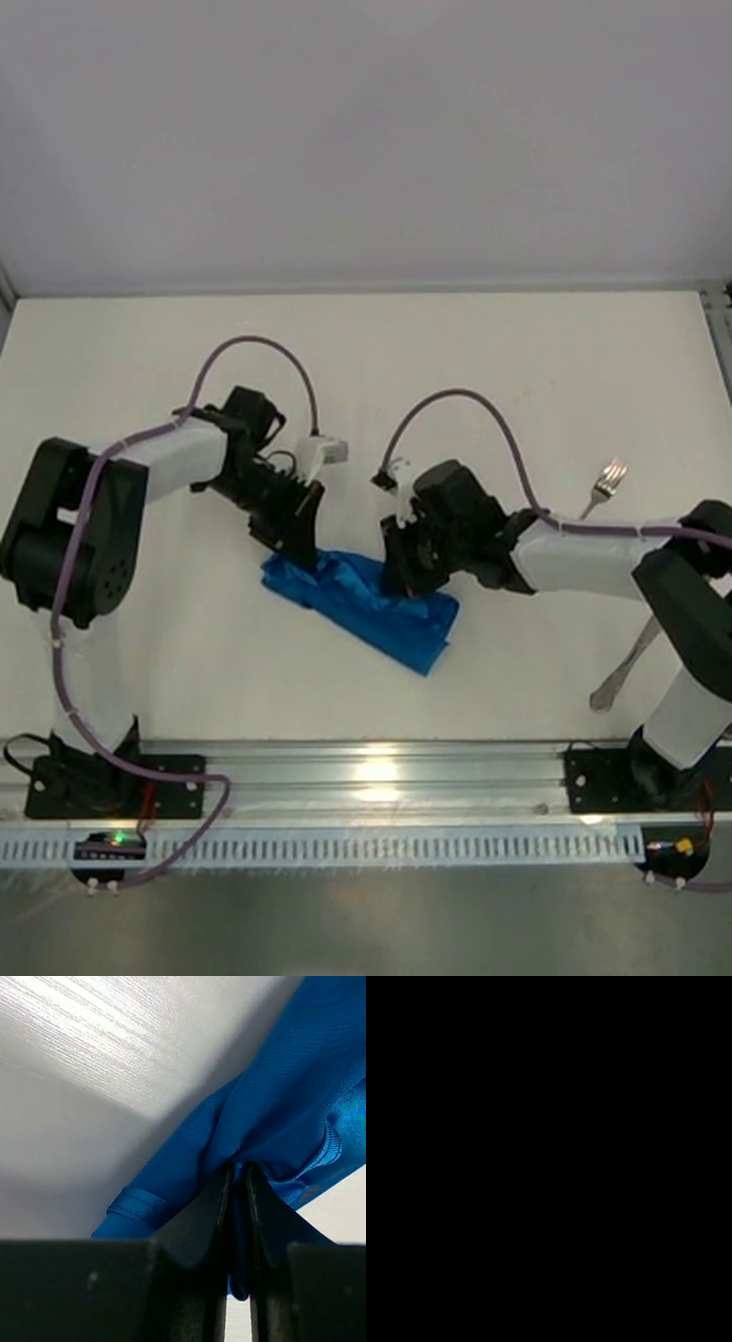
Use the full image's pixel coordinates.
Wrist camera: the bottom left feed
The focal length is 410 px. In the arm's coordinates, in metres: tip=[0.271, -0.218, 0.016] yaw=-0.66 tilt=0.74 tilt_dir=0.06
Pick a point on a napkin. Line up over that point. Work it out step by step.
Napkin: pixel (348, 1058)
Going straight down, the gripper lands at: (222, 1162)
Error right in the picture ≈ 0.040 m
Error up in the picture ≈ 0.040 m
Picture right, in the arm's axes = (cos(yaw), sin(yaw)) = (cos(-0.66), sin(-0.66)) = (0.790, -0.613)
Picture up, in the arm's axes = (-sin(yaw), cos(yaw)) = (0.613, 0.790)
Move = error right · picture right + error up · picture up = 0.040 · (0.790, -0.613) + 0.040 · (0.613, 0.790) = (0.056, 0.007) m
Target = tip + move = (0.271, -0.218) + (0.056, 0.007) = (0.327, -0.211) m
Length of the move = √(0.056² + 0.007²) = 0.056 m
Lined up before the move (within 0.02 m)? 0.056 ≥ 0.02, so no
